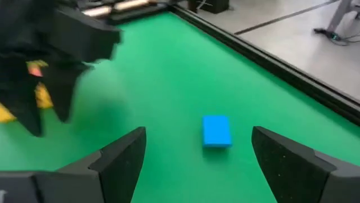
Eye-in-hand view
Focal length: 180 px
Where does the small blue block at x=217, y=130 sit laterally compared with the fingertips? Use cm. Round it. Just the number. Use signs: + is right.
3

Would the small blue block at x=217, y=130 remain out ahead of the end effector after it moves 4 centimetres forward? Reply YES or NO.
YES.

